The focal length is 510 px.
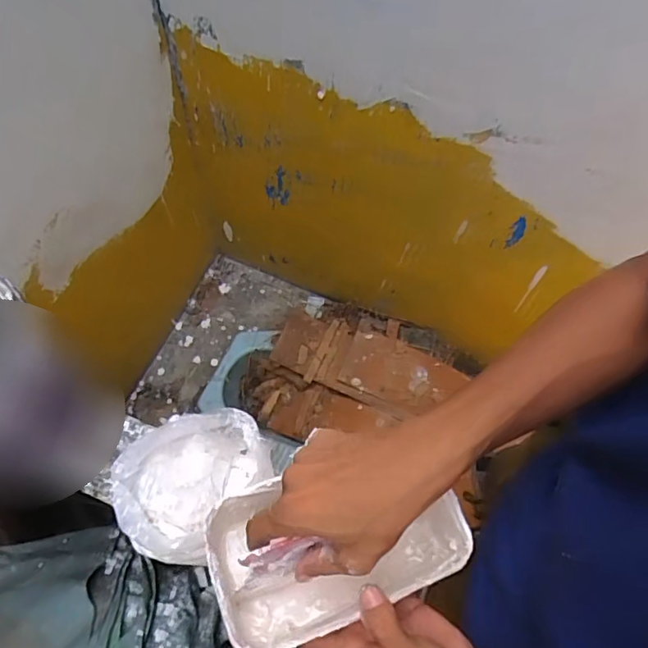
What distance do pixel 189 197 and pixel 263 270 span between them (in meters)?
0.328

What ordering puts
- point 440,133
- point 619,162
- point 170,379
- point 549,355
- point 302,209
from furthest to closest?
point 170,379
point 302,209
point 440,133
point 619,162
point 549,355

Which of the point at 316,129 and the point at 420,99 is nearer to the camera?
the point at 420,99

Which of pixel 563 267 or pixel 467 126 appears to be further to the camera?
pixel 563 267

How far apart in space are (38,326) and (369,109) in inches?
25.49

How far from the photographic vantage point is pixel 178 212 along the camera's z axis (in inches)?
51.52

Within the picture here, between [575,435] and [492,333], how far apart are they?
0.865 m

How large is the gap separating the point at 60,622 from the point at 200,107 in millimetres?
928

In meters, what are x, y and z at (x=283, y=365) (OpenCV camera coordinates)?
(-0.110, 0.112, 1.387)

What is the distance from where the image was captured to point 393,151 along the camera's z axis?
945mm

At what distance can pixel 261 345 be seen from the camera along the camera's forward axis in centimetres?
141.6

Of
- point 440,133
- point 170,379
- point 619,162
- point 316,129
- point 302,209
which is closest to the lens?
point 619,162

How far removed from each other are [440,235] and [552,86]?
1.413 feet

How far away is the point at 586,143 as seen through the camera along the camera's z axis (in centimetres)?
76.5

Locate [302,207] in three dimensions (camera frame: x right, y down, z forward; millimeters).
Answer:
(-52, -277, 1222)

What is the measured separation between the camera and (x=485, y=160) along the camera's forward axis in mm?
878

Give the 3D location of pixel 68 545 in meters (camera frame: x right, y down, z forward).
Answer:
(-0.445, 0.386, 0.892)

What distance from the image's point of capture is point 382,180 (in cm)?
103.1

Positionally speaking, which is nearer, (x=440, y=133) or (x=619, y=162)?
(x=619, y=162)

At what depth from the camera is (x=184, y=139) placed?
1.107 m

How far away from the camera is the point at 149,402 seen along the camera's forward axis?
4.379ft

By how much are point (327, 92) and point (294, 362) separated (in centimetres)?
71.6

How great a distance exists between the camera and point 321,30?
0.783 metres
